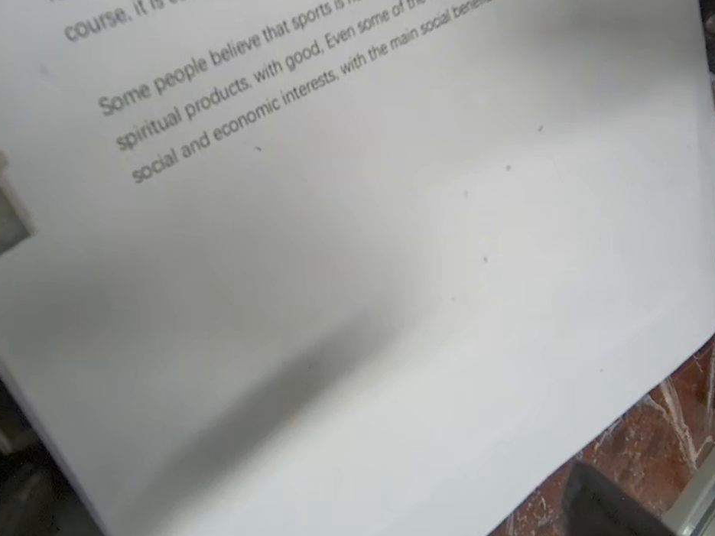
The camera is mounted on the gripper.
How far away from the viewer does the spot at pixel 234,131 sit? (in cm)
About 10.2 centimeters.

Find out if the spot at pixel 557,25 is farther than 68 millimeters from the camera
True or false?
True.

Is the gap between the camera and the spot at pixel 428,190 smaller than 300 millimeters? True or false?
True.

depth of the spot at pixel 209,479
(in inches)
About 4.6 inches.

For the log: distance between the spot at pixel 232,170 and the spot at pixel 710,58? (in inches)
About 6.6 inches.

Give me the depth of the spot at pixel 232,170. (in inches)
About 4.1 inches.

